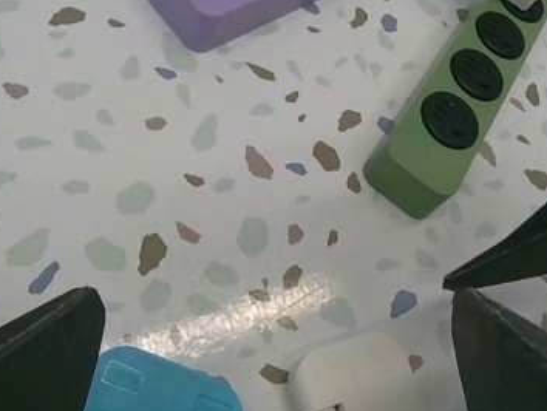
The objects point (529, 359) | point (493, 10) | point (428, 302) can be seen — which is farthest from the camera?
point (493, 10)

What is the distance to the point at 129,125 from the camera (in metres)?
0.299

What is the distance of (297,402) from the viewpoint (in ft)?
0.856

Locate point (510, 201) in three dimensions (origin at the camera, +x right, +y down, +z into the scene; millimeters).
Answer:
(145, -2, 360)

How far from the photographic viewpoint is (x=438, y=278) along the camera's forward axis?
12.61 inches

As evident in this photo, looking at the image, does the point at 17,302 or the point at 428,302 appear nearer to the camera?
the point at 17,302

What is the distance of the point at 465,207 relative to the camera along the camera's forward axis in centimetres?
34.7

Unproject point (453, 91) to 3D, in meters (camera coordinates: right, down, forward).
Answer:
(0.104, -0.065, 0.341)

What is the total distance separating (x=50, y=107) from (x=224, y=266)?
4.40 inches

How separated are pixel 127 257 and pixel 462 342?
0.576 ft

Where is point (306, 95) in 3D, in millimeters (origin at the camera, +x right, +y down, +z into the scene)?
(19, -63, 343)

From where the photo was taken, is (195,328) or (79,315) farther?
(195,328)

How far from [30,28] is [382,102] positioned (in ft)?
0.642

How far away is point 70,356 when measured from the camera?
0.130 metres

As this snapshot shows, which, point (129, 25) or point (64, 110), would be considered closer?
point (64, 110)

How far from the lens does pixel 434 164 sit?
1.032 ft

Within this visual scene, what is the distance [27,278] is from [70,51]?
11.8 centimetres

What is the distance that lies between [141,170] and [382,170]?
4.87 inches

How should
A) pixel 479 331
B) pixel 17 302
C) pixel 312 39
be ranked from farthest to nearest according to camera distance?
pixel 312 39 → pixel 17 302 → pixel 479 331

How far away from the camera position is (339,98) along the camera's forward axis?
349 millimetres

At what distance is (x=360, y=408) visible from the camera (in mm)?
261

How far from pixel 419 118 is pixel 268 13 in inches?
4.10

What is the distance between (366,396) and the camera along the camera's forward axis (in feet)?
0.867
